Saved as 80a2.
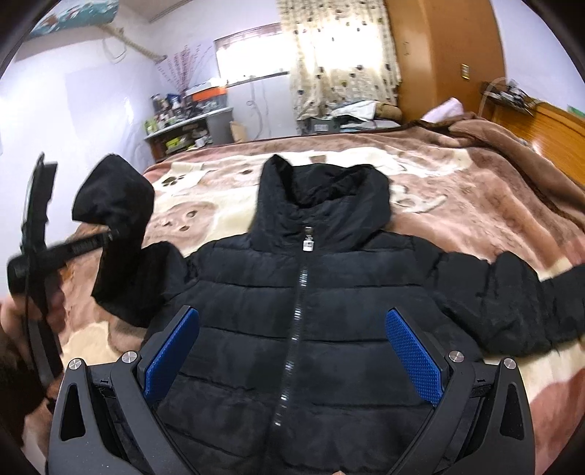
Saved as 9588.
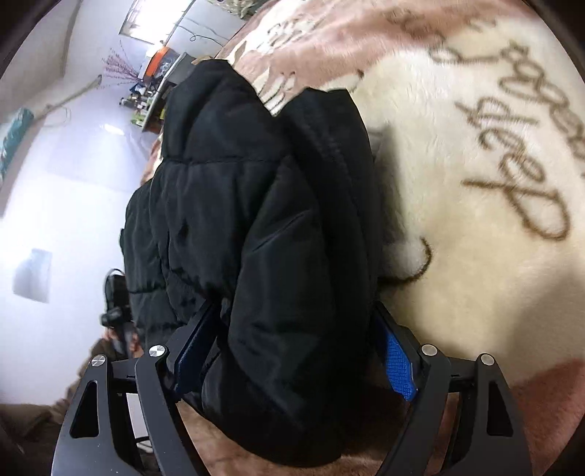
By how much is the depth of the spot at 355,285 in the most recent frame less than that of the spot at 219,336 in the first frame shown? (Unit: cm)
17.5 cm
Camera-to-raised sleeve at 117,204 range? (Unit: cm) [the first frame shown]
22.8 cm
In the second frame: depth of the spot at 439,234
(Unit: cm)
9.3 cm
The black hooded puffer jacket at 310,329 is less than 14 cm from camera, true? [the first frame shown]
No
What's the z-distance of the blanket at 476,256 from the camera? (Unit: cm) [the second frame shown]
7.8 cm
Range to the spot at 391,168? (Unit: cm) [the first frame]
64.8 cm
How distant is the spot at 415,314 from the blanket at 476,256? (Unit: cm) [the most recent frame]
4.1 cm
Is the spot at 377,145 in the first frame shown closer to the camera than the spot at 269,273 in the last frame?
No
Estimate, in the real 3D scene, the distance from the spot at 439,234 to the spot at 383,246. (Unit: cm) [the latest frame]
3.2 cm
